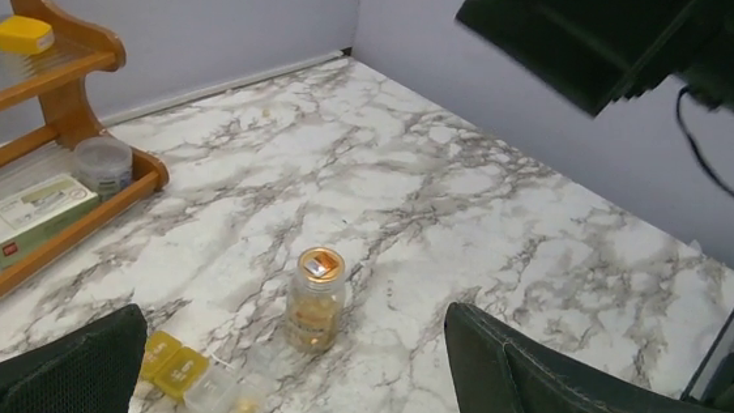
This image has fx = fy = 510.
(1) Along the direction of approach, how far does the round gold-topped cap lie ahead of the tips in cm? Roughly is fine. Answer in a sentence.
Solution: Along the tool axis, the round gold-topped cap sits beyond the tool tip by 18 centimetres.
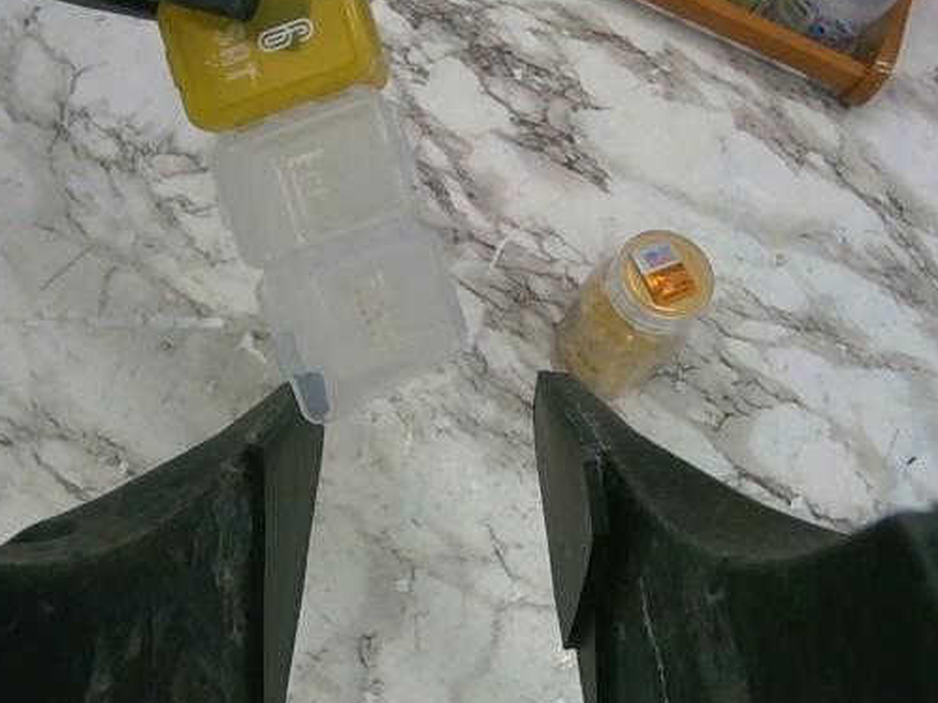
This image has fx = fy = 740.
(2) Along the direction of approach, how far does the jar at 637,308 lie ahead of the tips in cm? Roughly is fine. Answer in a sentence.
Solution: Along the tool axis, the jar at 637,308 sits beyond the tool tip by 10 centimetres.
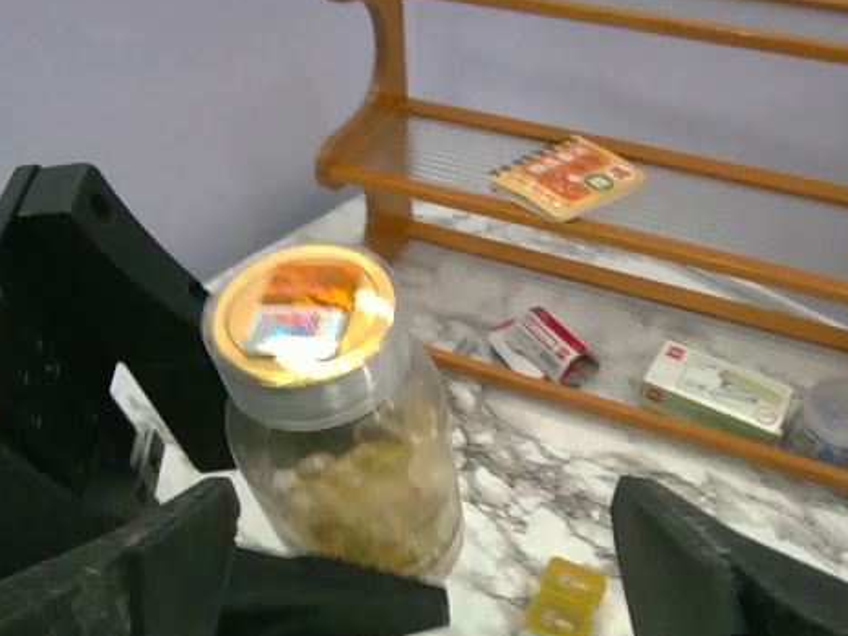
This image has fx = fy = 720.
(3) Along the direction of approach, how far does the round gold-topped cap lie ahead of the tips in cm? Roughly is fine. Answer in a sentence.
Solution: Along the tool axis, the round gold-topped cap sits beyond the tool tip by 2 centimetres.
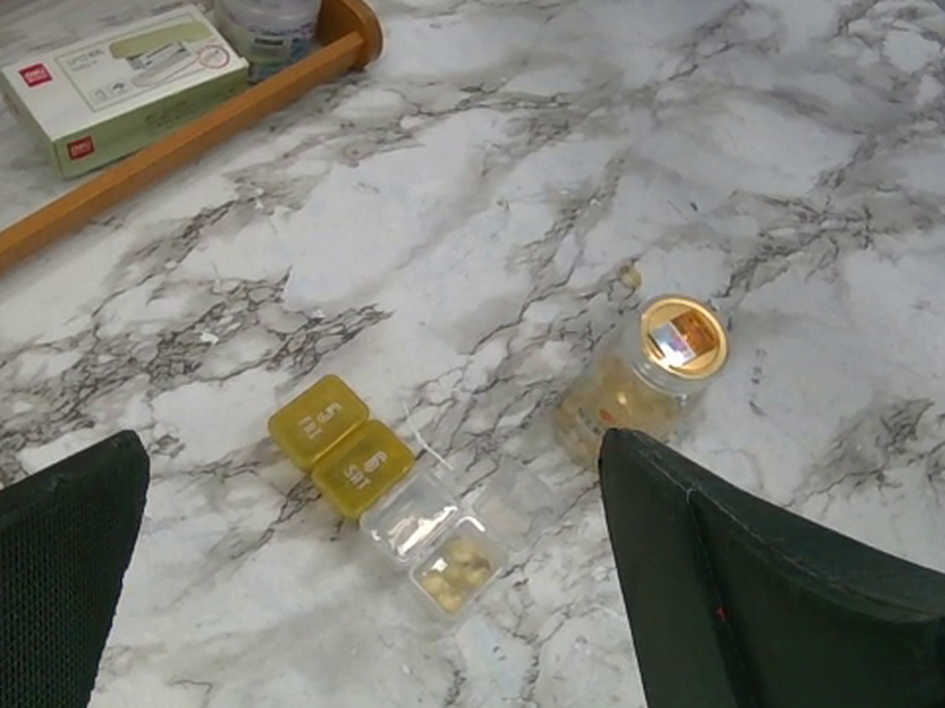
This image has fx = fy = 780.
(4) Along the direction of approach, how far does the jar at 648,371 lie ahead of the tips in cm? Roughly is fine. Answer in a sentence.
Solution: Along the tool axis, the jar at 648,371 sits beyond the tool tip by 11 centimetres.
